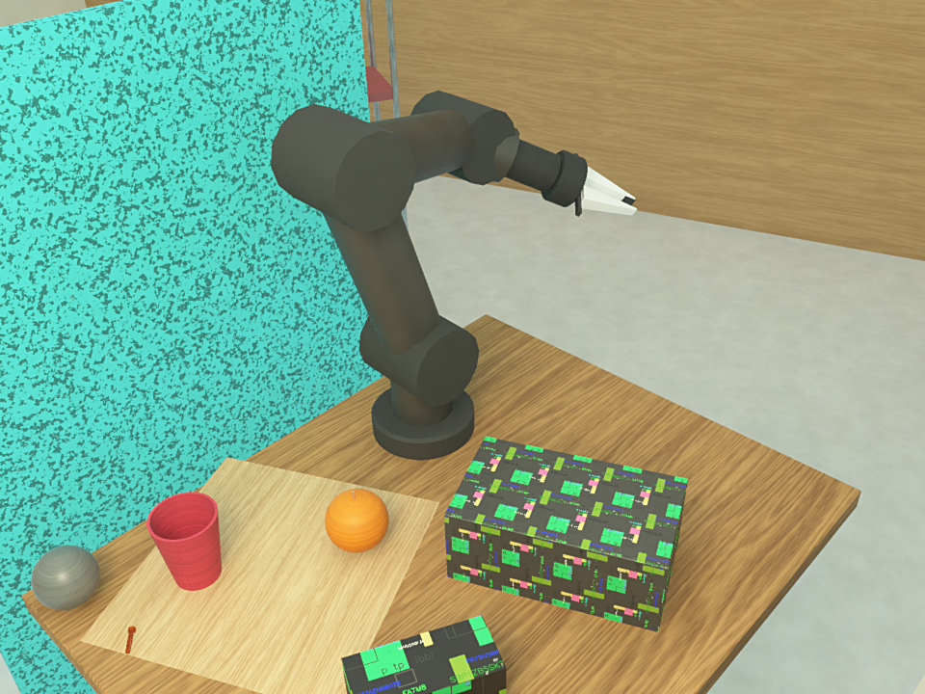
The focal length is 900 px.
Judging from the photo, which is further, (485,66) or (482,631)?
(485,66)

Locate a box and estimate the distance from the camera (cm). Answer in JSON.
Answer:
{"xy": [567, 531], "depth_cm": 89.6}

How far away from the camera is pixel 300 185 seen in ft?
2.940

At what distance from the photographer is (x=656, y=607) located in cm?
88.8

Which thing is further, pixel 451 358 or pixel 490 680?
pixel 451 358

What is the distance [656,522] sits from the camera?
35.53 inches

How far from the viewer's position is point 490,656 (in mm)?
809

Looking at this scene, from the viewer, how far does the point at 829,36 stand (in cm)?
262.2

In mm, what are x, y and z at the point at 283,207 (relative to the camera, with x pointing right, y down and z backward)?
(-270, -210, -1360)

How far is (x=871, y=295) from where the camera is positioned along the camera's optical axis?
8.787 ft

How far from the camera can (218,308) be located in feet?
4.397

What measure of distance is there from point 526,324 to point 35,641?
1.594 meters

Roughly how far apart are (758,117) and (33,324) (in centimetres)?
235.1

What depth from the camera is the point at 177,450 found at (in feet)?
4.545

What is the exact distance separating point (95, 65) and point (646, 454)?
816 mm

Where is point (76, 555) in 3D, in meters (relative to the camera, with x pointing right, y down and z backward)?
(-0.399, 0.216, -0.931)

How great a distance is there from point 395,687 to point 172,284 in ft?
2.319

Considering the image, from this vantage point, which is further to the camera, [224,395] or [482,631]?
[224,395]
